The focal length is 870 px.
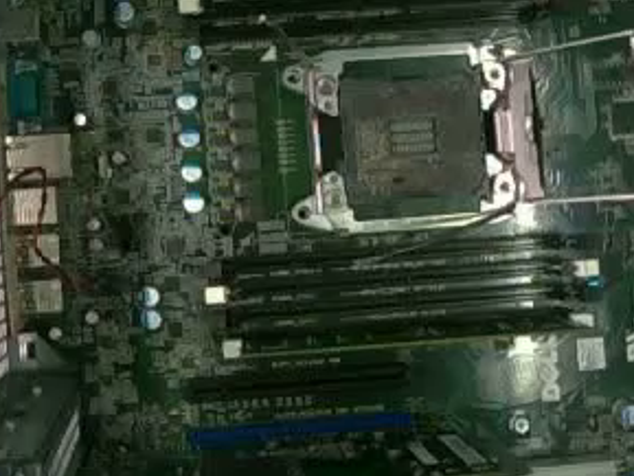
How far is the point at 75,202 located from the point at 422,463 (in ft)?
0.542

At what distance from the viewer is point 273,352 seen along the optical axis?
360mm

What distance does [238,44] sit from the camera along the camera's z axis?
354 millimetres

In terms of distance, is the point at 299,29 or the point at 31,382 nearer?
the point at 31,382

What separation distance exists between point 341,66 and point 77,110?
11.0 centimetres

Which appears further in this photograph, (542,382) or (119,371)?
(542,382)

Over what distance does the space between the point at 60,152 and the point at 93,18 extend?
65mm

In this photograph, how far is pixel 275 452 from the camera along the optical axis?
1.146 feet

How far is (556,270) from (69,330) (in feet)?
0.658

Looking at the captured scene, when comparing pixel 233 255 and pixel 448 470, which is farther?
pixel 233 255

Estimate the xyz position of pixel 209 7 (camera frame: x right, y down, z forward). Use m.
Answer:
(-0.044, -0.094, 0.347)

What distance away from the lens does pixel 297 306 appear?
362 millimetres

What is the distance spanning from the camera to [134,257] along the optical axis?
35.2 centimetres

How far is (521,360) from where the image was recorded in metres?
0.379

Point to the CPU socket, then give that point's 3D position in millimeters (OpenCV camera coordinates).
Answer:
(406,137), at (36, -42, 365)

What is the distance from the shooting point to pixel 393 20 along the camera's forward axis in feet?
1.189

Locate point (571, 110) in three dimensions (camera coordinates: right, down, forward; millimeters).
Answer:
(105, -54, 378)

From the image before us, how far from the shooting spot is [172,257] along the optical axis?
354mm
